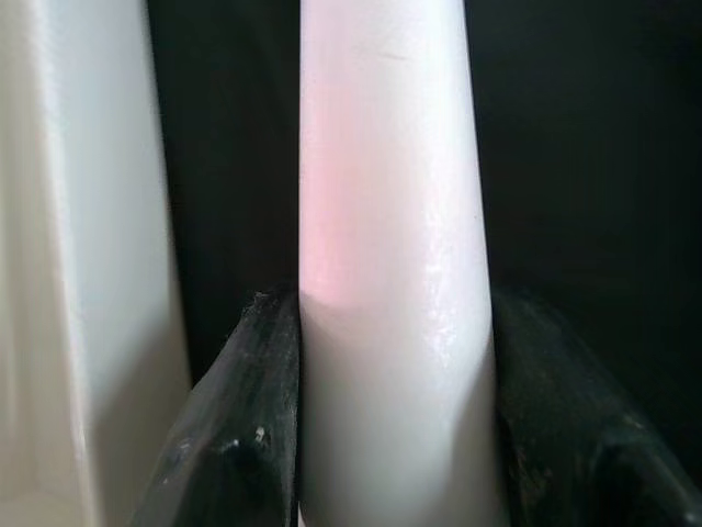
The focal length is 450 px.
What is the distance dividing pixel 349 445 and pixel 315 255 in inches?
1.22

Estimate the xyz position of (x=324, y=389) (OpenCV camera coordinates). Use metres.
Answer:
(-0.004, 0.021, 0.071)

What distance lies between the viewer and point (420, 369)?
0.066 m

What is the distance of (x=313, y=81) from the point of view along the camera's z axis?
0.080 meters

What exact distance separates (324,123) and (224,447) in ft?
0.174

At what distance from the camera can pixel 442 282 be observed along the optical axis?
0.228ft

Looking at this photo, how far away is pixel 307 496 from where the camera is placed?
7.2cm

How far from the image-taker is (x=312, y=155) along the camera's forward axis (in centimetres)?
8.0

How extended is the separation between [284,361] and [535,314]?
0.133 ft

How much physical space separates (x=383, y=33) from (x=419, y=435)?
6.4cm

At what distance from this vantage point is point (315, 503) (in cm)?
7.1

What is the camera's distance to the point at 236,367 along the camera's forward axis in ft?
0.211

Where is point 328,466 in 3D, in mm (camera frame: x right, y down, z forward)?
(-3, 33, 70)

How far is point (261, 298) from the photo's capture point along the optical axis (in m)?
0.084

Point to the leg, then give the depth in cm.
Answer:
(388, 275), 6.9 cm
